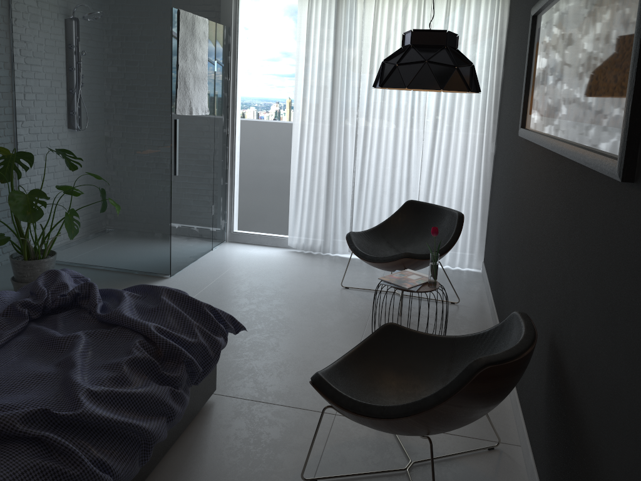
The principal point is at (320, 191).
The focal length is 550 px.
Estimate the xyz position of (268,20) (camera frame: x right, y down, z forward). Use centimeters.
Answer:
(-49, -162, 524)

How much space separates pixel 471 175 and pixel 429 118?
0.63 metres

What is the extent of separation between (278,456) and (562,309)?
1.30 m

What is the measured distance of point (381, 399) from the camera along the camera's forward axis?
2.29 m

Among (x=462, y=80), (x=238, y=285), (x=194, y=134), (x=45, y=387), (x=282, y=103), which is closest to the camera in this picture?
(x=45, y=387)

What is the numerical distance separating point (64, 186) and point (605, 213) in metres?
3.84

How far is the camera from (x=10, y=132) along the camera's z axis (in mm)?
4522

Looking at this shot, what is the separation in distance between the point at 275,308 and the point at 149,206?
1.34 m

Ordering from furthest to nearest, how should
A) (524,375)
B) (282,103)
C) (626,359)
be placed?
(282,103), (524,375), (626,359)

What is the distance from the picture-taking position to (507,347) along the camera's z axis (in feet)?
7.25

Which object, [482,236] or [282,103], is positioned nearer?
[482,236]

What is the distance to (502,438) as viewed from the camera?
8.36 feet

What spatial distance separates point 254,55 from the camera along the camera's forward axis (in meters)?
5.32

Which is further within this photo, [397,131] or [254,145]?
[254,145]

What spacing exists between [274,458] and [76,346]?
0.95 m

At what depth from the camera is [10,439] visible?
154cm

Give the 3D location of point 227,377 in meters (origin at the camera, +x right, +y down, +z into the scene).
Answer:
(-0.50, 1.00, 2.95)

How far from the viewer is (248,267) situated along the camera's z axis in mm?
4823

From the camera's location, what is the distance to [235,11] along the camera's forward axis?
5.23 metres

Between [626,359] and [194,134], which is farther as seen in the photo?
[194,134]

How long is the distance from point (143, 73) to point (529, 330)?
133 inches

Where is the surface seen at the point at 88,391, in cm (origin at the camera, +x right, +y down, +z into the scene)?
(-72, 62, 172)

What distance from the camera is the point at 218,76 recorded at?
16.6 feet
